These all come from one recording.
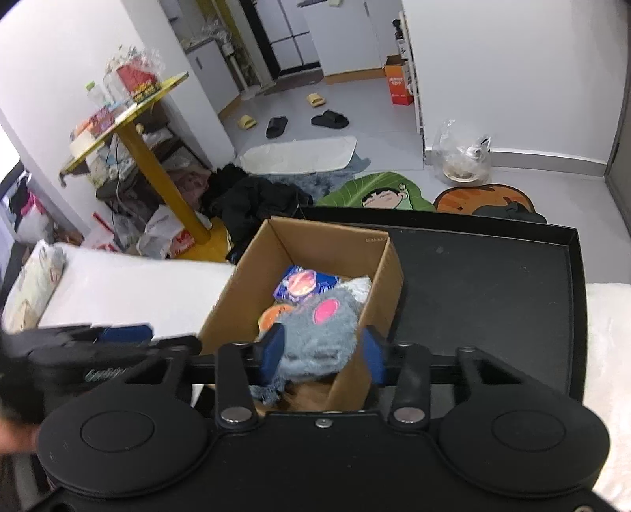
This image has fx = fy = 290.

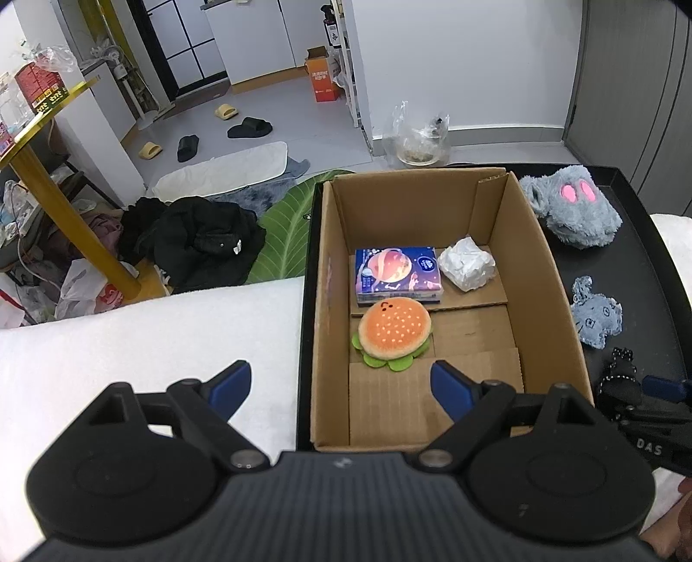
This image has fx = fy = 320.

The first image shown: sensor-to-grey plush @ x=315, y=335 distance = 229mm.
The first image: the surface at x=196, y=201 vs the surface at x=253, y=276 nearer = The surface at x=253, y=276.
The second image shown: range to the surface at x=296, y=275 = 905mm.
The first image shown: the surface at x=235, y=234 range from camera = 1049mm.
